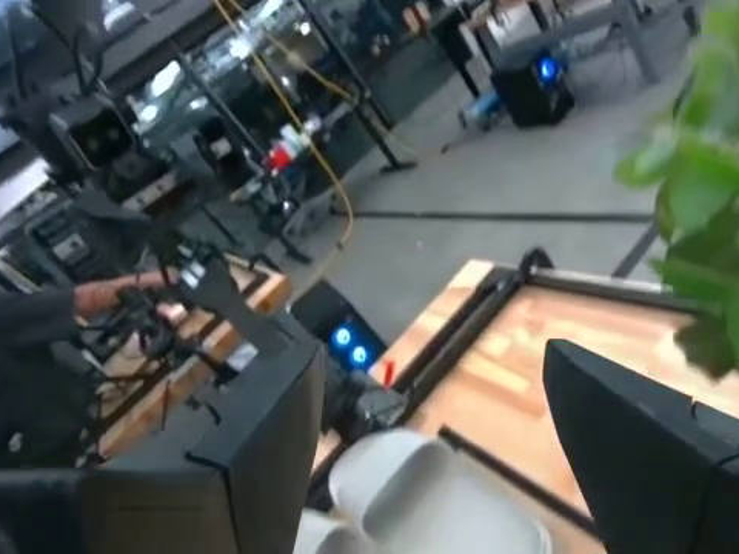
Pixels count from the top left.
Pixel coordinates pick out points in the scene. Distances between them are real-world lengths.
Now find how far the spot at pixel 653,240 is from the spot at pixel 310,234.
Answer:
It comes to 3846 millimeters.
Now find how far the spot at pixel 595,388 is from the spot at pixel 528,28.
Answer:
It comes to 4464 millimeters.
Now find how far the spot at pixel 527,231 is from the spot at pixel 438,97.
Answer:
It comes to 3128 millimeters.
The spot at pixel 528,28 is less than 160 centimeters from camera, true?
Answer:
No.
